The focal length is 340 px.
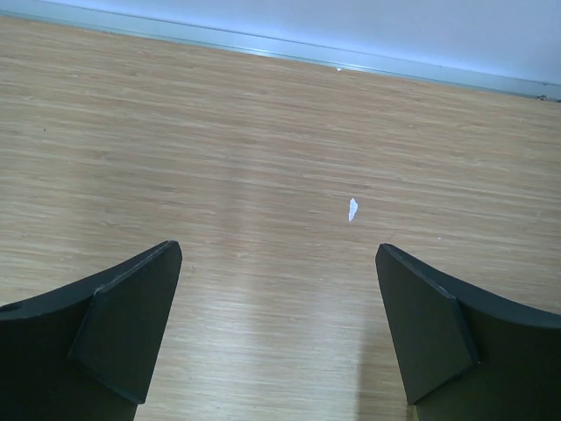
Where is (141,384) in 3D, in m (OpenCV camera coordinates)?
(-0.046, 0.057, 0.112)

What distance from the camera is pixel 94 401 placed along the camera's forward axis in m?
0.09

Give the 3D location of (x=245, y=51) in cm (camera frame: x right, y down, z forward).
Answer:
(-4.8, -21.1, 45.5)

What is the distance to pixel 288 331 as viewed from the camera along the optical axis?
15.71 inches

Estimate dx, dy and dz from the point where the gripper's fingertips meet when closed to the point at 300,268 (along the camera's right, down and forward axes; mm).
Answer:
(25, 52, 262)

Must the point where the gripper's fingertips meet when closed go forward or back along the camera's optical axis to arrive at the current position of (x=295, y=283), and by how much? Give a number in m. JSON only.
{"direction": "forward", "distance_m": 0.259}

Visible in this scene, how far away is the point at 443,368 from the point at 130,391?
0.09 m

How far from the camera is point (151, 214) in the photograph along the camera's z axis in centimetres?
40.6

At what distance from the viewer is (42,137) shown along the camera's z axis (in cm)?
40.8

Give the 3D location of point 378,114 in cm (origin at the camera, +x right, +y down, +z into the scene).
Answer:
(12.7, -12.6, 45.2)

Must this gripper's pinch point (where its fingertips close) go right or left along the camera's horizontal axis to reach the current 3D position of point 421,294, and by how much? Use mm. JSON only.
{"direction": "right", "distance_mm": 45}

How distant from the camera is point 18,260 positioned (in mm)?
385

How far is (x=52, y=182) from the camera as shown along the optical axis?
401 millimetres

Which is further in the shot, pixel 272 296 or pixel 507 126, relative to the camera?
pixel 507 126

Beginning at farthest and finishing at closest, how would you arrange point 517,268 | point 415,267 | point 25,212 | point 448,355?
point 517,268, point 25,212, point 415,267, point 448,355

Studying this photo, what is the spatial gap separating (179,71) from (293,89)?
14.8 centimetres

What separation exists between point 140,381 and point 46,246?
35.8cm

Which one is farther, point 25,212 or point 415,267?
point 25,212

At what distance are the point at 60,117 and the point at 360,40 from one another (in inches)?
15.55

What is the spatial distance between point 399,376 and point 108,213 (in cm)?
39.3

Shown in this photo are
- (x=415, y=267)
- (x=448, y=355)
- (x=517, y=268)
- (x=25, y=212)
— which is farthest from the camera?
(x=517, y=268)

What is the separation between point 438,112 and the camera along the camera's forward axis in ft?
1.51

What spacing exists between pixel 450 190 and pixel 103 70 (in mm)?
469

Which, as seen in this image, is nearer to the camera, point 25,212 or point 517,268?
point 25,212

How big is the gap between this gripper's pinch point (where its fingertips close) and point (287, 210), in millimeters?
273

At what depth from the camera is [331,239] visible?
16.56 inches

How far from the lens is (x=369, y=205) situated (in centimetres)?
43.2
